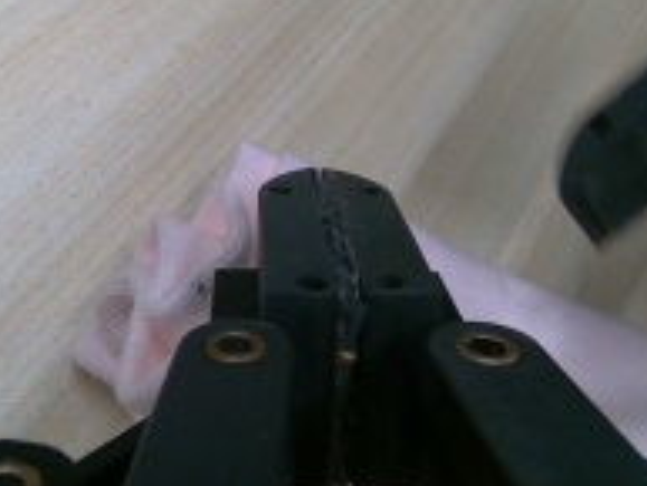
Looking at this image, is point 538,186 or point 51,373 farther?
point 538,186

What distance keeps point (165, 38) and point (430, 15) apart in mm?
67

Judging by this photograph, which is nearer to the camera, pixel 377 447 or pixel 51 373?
pixel 377 447

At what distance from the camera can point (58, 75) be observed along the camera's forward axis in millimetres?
137

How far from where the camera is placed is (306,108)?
0.153 metres

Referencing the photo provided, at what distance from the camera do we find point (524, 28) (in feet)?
0.615

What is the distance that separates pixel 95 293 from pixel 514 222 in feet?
0.284

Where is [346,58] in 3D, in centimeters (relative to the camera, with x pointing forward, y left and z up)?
(16.3, -0.5, 4.2)

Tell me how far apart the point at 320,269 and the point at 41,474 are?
0.029 m

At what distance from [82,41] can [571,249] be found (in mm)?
110

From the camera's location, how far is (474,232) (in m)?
0.151

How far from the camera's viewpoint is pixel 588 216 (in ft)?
0.359

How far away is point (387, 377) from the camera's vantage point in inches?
2.60

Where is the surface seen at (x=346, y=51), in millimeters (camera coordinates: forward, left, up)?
(164, -5, 44)

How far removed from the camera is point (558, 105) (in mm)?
177

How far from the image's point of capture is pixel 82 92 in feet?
0.451

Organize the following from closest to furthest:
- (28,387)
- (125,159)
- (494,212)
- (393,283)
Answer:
(393,283), (28,387), (125,159), (494,212)

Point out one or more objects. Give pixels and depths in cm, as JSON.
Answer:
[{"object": "pink cloth", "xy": [182, 283], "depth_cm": 11.2}]
